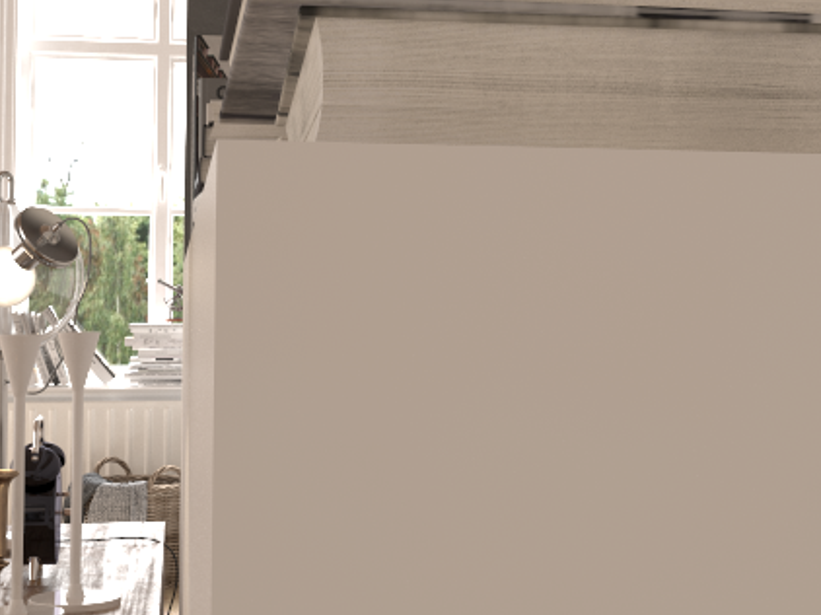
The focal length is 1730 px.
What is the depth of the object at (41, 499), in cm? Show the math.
Endpoints: (41, 417), (37, 580)
Real size ≈ 17.0 cm
Apparent size = √((41 - 37)² + (580 - 417)²) = 163 px
Distance from the camera = focal length · real size / apparent size = 1730 · 17.0 / 163 = 180.4 cm
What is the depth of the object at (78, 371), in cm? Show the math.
Endpoints: (87, 330), (87, 614)
Real size ≈ 26.8 cm
Apparent size = 614 - 330 = 284 px
Distance from the camera = focal length · real size / apparent size = 1730 · 26.8 / 284 = 163.3 cm
